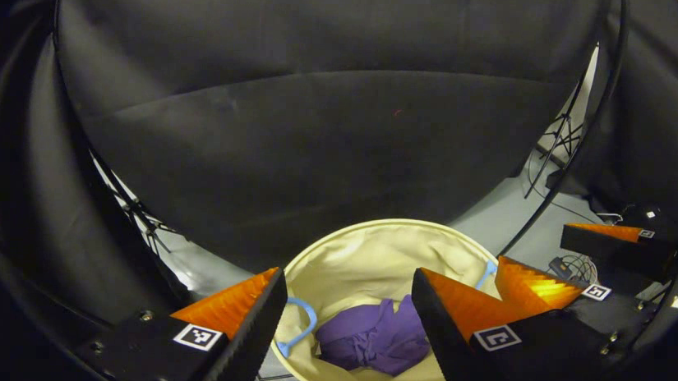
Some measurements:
Kindly provide the distance between the round cream laundry hamper at pixel x=352, y=256 and the surface at x=541, y=127.
765 mm
Range to the surface at x=269, y=11?
313 mm
What's the distance to the surface at x=245, y=27 from the camera position?
323 mm
Estimate the distance between the camera and the round cream laundry hamper at pixel x=352, y=256.
450 mm
How far from the camera would you say the surface at x=541, y=127 is?
659 mm
Need depth of the surface at x=534, y=240 from the camera.
874 mm
